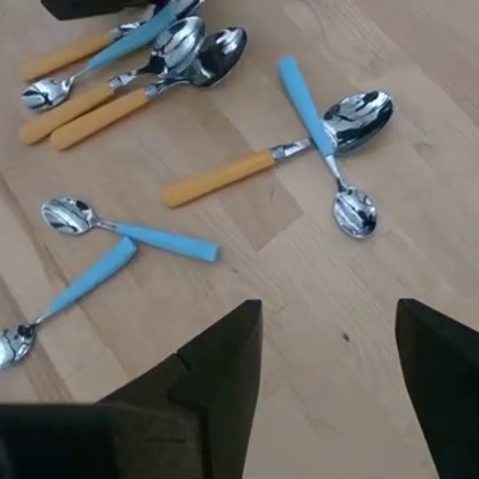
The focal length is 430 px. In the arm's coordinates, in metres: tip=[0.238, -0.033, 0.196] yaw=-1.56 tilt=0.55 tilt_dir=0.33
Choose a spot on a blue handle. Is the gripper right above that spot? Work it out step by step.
Blue handle: at (115, 260)
Going straight down, the gripper lands at: (356, 312)
Gap right in the picture ≈ -0.187 m
Gap up in the picture ≈ 0.040 m
Picture right, in the arm's axes = (cos(yaw), sin(yaw)) = (cos(-1.56), sin(-1.56)) = (0.011, -1.000)
Picture up, in the arm's axes = (-sin(yaw), cos(yaw)) = (1.000, 0.011)
Move = gap right * picture right + gap up * picture up = -0.187 * (0.011, -1.000) + 0.040 * (1.000, 0.011) = (0.038, 0.187) m
Target = tip + move = (0.238, -0.033) + (0.038, 0.187) = (0.276, 0.154) m
Distance to move = sqrt(0.038^2 + 0.187^2) = 0.191 m
Lined up (within 0.02 m)? 0.191 >= 0.02, so no
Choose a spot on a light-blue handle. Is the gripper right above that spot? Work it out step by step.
Light-blue handle: at (197, 248)
Going straight down, the gripper lands at: (356, 312)
Gap right in the picture ≈ -0.118 m
Gap up in the picture ≈ 0.048 m
Picture right, in the arm's axes = (cos(yaw), sin(yaw)) = (cos(-1.56), sin(-1.56)) = (0.011, -1.000)
Picture up, in the arm's axes = (-sin(yaw), cos(yaw)) = (1.000, 0.011)
Move = gap right * picture right + gap up * picture up = -0.118 * (0.011, -1.000) + 0.048 * (1.000, 0.011) = (0.047, 0.119) m
Target = tip + move = (0.238, -0.033) + (0.047, 0.119) = (0.285, 0.086) m
Distance to move = sqrt(0.047^2 + 0.119^2) = 0.128 m
Lined up (within 0.02 m)? 0.128 >= 0.02, so no
